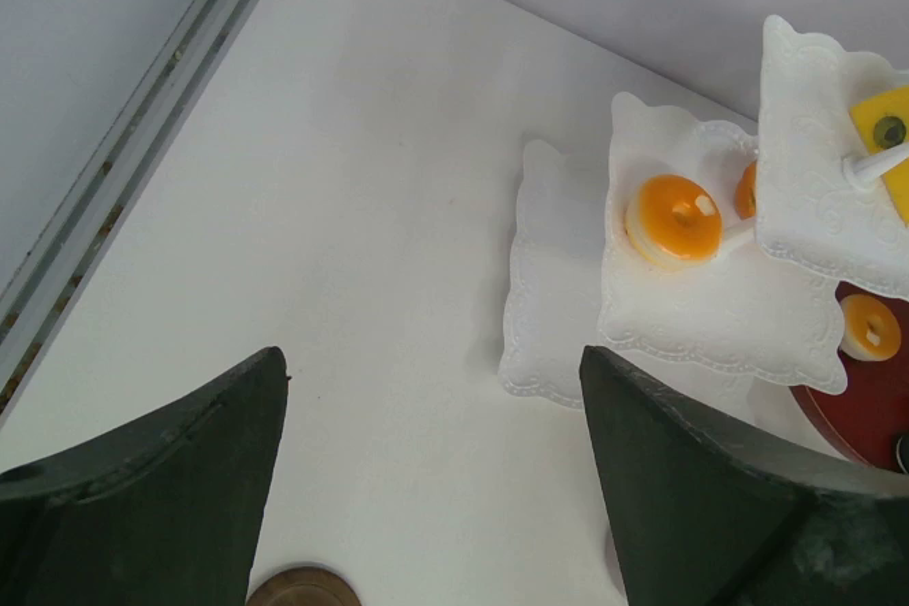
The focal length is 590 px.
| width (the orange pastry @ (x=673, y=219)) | 6.4 centimeters |
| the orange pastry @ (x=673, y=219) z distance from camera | 39.5 centimeters |
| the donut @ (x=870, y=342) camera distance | 56.7 centimeters |
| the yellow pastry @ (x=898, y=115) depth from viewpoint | 30.9 centimeters |
